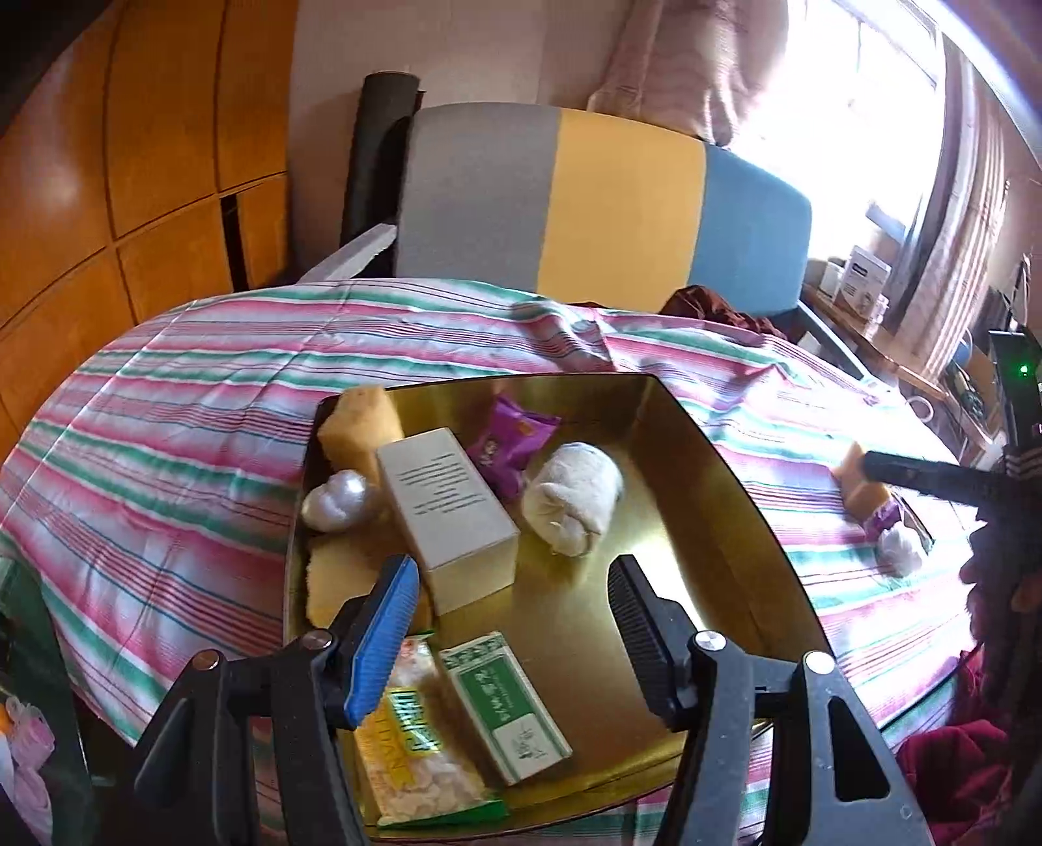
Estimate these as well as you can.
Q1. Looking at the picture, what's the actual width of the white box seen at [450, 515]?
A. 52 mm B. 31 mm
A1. A

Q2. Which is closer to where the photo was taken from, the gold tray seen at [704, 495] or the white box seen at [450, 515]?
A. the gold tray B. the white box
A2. B

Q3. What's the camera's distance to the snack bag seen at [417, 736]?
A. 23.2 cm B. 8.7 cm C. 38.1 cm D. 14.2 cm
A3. D

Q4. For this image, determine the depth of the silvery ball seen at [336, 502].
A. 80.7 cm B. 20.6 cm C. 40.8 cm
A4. B

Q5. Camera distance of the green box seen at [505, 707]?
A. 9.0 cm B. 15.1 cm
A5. B

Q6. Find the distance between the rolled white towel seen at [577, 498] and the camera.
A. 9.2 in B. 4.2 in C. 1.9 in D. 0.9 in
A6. A

